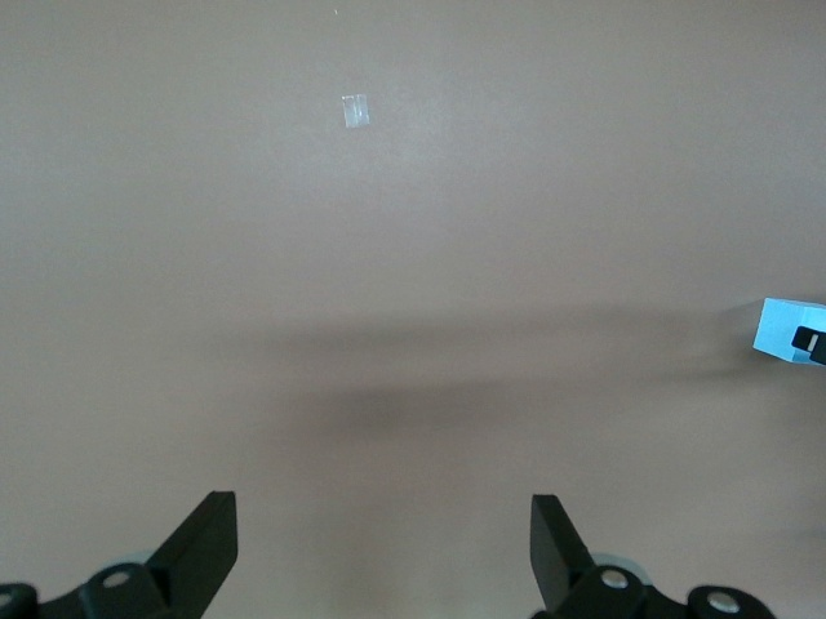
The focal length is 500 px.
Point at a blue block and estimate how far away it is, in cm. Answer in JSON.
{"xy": [784, 329], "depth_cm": 53.4}
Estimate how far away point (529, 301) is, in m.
0.553
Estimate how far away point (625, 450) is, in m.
0.597
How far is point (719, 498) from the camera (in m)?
0.615
